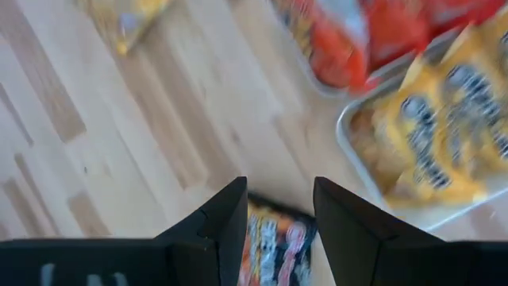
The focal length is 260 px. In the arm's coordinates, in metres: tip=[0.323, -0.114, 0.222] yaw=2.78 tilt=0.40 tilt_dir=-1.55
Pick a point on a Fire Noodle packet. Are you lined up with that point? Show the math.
Fire Noodle packet: pixel (281, 227)
Going straight down, the gripper lands at: (293, 161)
Offset right in the picture: about -0.012 m
Offset up in the picture: about -0.075 m
Picture right, in the arm's axes = (cos(yaw), sin(yaw)) = (cos(2.78), sin(2.78)) = (-0.935, 0.354)
Picture up, in the arm's axes = (-sin(yaw), cos(yaw)) = (-0.354, -0.935)
Move = offset right * picture right + offset up * picture up = -0.012 * (-0.935, 0.354) + (-0.075) * (-0.354, -0.935) = (0.038, 0.066) m
New position = tip + move = (0.323, -0.114) + (0.038, 0.066) = (0.361, -0.048) m
Distance to move = sqrt(0.038^2 + 0.066^2) = 0.076 m
Lined up (within 0.02 m)? 0.076 >= 0.02, so no
